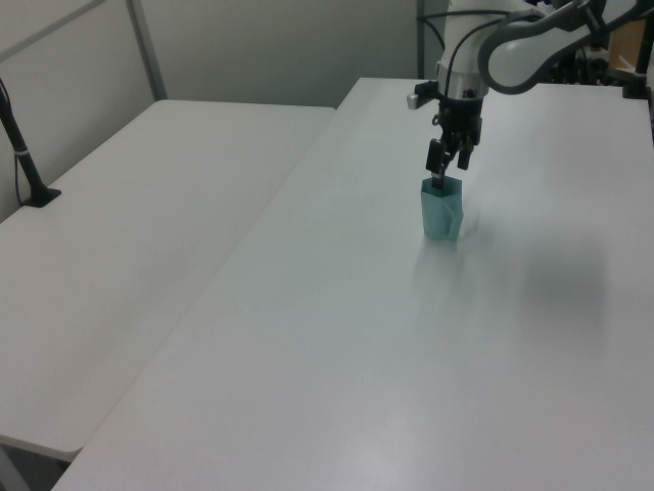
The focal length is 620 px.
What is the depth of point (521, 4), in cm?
97.7
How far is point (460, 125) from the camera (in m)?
1.090
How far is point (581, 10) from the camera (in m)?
0.851
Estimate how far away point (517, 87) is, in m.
0.925
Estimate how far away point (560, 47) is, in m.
0.880
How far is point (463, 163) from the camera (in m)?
1.212
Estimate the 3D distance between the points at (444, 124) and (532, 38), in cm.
24.8
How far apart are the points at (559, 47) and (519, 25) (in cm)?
7.5
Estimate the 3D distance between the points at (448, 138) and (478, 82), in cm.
11.3
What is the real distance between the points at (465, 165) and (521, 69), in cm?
32.5
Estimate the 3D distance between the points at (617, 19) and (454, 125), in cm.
31.6
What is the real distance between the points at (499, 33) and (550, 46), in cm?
7.6
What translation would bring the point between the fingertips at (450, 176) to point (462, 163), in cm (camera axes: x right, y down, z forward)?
2.8, -2.8, 2.1
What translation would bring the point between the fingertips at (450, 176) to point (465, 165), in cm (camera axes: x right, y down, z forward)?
3.3, -2.4, 1.8
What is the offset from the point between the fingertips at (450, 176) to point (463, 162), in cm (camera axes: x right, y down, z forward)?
2.9, -3.0, 1.8
